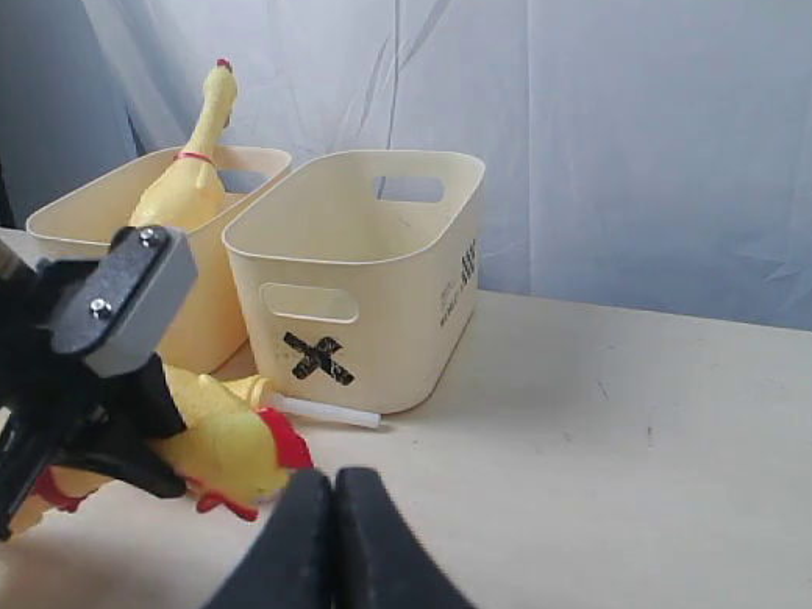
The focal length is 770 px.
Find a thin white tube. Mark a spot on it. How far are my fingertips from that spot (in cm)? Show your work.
Where the fingertips would meet: at (330, 522), depth ≈ 12.0 cm
Thin white tube: at (328, 416), depth ≈ 61.9 cm
Forward = object depth − fingertip depth = 61.9 − 12.0 = 49.9 cm
Right of the fingertips ≈ -0.4 cm
Down from the fingertips ≈ 4.7 cm
Straight-line distance = √(forward² + right² + down²) = √(49.9² + (-0.4)² + 4.7²) = 50.1 cm
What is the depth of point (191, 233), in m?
0.624
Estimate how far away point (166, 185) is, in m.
0.676
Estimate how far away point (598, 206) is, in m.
0.817
